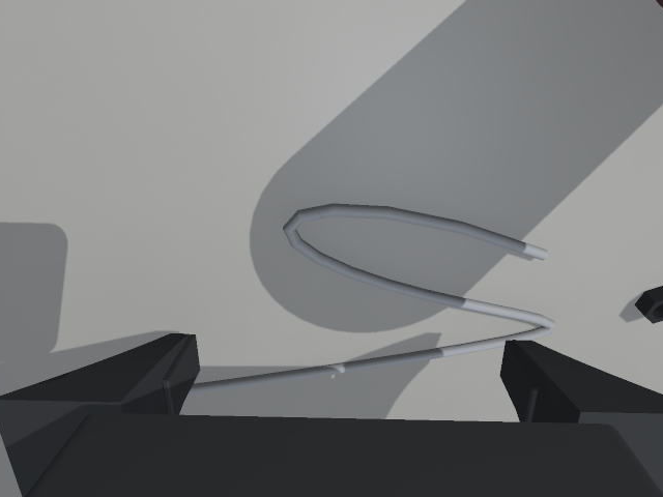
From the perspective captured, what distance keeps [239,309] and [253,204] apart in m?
0.044

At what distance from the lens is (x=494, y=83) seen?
0.124 m

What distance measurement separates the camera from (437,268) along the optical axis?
0.162 metres

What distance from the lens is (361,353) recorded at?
185 mm

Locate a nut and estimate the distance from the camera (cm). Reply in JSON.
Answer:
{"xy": [656, 299], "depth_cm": 17.4}

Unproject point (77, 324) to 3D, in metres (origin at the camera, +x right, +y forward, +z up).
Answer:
(-0.088, 0.161, -0.026)

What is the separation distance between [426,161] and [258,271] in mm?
65

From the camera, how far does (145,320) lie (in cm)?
16.3

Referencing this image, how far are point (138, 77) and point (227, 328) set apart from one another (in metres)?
0.090

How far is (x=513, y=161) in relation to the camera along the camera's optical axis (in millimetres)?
139

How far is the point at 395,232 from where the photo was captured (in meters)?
0.151

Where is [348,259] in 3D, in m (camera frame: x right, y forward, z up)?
(0.006, 0.155, -0.004)

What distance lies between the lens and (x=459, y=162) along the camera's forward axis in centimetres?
13.7

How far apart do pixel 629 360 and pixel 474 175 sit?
13.5cm

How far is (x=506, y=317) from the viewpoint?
0.180 m
